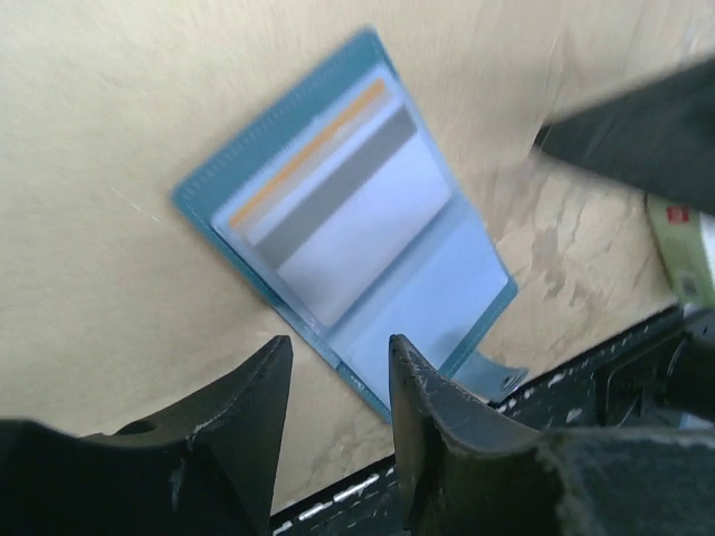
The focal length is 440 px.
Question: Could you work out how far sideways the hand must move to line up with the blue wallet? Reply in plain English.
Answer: 0.003 m to the left or so.

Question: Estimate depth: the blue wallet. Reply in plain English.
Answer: It's 0.174 m away.

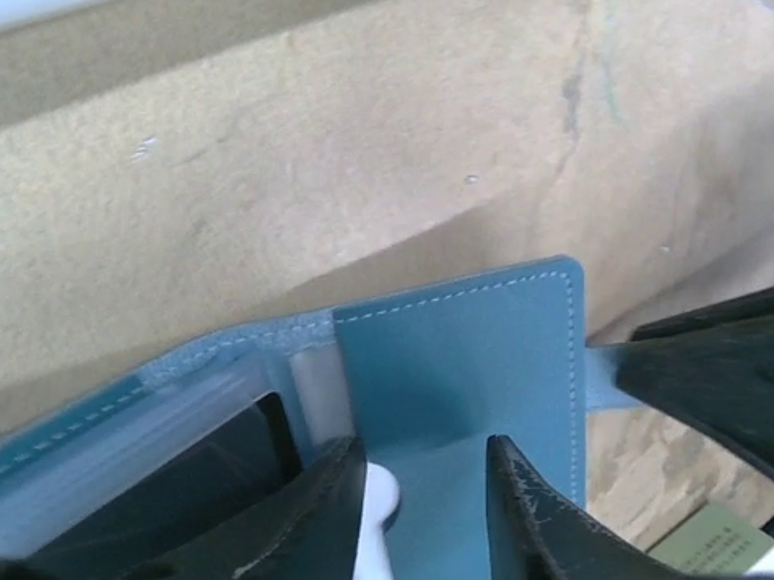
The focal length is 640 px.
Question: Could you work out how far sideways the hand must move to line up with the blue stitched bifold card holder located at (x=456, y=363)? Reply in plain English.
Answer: 0.008 m to the right or so.

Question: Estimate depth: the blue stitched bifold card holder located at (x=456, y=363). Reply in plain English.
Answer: It's 0.148 m away.

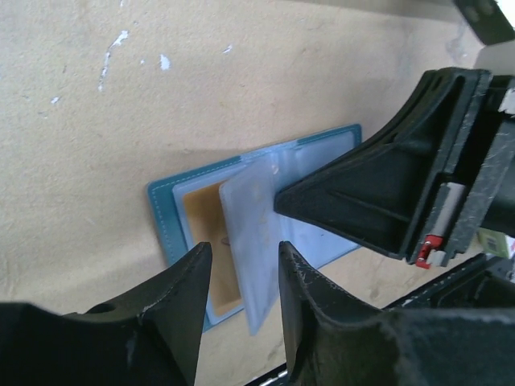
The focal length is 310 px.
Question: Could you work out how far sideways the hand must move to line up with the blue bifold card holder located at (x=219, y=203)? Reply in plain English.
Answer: 0.017 m to the left or so.

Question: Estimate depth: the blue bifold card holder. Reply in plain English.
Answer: It's 0.189 m away.

